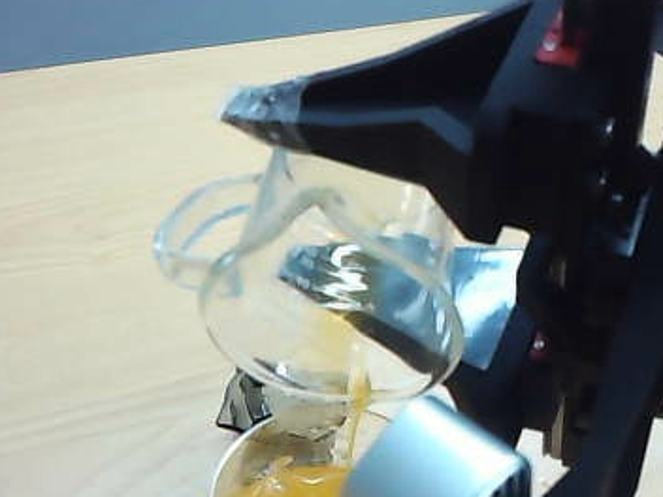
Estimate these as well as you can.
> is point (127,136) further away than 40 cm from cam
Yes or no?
yes
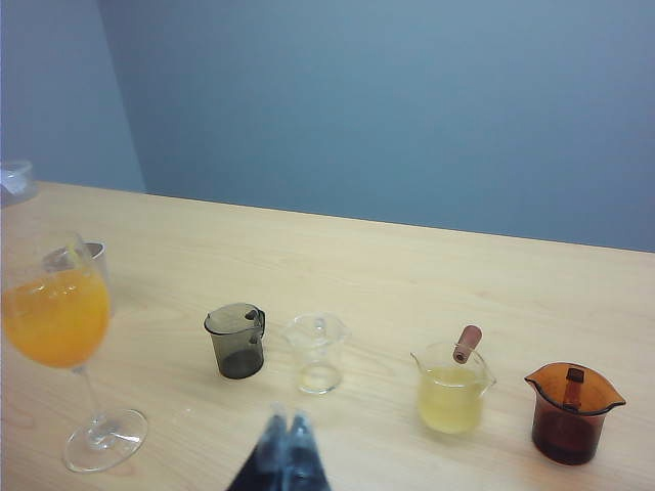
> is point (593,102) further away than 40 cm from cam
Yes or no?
yes
